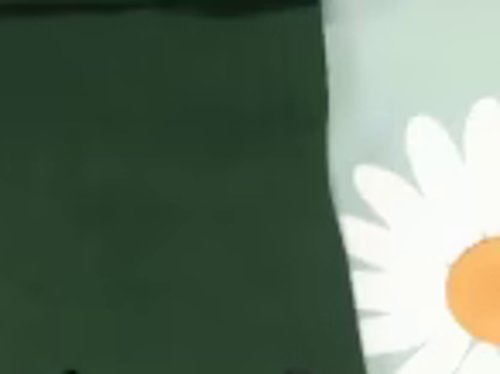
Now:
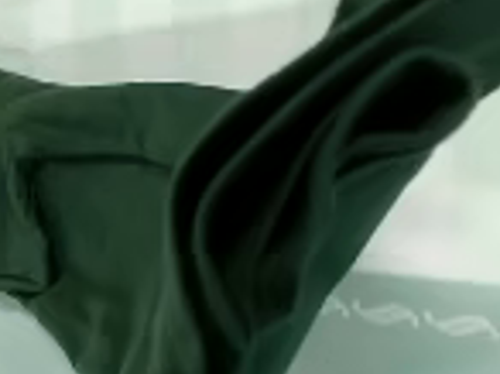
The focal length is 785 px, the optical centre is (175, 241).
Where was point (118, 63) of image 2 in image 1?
out of view
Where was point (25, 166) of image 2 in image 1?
out of view
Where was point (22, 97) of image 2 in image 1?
out of view
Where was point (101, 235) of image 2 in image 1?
out of view
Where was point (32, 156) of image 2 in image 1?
out of view
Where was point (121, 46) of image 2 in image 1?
out of view
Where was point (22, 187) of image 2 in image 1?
out of view
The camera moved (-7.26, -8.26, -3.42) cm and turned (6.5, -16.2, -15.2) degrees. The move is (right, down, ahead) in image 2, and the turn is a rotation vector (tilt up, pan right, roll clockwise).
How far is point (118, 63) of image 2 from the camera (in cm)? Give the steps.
Match in image 1: out of view, so can't triangulate
Depth ~ 45.4 cm
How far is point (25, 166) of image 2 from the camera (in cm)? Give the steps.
Match in image 1: out of view, so can't triangulate
Depth ~ 48.3 cm
